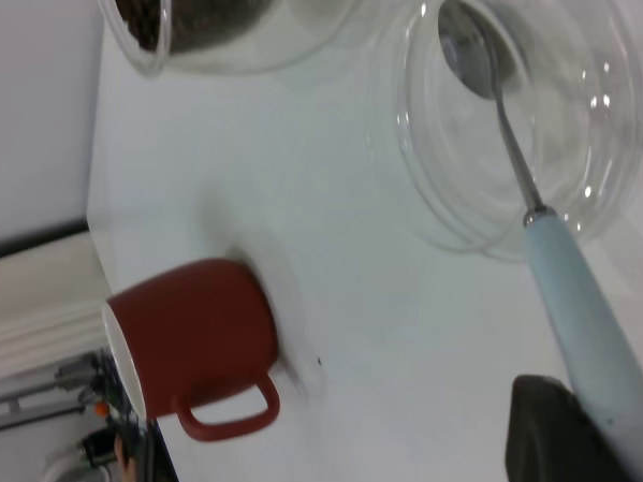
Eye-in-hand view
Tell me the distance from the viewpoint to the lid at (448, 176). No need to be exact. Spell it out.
Twenty-three centimetres
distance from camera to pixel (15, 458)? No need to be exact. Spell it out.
Two hundred seventy-three centimetres
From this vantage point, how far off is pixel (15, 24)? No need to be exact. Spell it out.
Fifty-three centimetres
